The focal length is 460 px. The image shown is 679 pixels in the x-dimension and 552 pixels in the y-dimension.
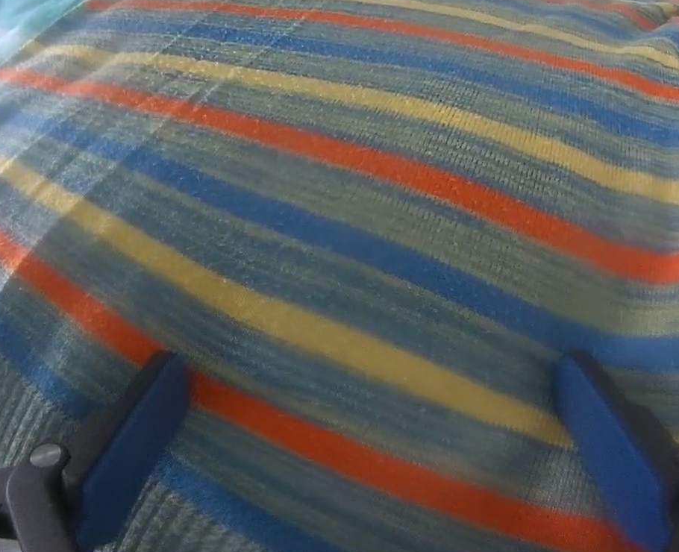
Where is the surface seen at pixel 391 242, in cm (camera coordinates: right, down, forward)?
(1.3, -0.8, 11.4)

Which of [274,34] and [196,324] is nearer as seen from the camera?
[196,324]

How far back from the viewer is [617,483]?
69 millimetres

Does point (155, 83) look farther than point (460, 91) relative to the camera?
Yes

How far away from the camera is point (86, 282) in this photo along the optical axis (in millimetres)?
118

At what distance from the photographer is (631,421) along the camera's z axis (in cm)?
7.1

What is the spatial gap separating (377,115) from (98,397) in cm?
11.4

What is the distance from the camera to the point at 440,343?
101 millimetres

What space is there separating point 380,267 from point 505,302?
0.103 ft

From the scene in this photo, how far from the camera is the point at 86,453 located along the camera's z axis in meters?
0.07

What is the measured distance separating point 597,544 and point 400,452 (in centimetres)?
4.8

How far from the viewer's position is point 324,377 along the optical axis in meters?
0.10

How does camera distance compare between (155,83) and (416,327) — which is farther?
(155,83)

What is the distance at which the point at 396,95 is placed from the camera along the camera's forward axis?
141 millimetres

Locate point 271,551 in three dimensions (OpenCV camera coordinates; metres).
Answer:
(-0.014, 0.056, 0.080)

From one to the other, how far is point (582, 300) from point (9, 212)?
0.19 meters

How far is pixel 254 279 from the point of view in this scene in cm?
11.4

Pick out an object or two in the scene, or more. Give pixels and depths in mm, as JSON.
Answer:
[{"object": "striped knit sweater", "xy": [362, 131], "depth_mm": 134}]
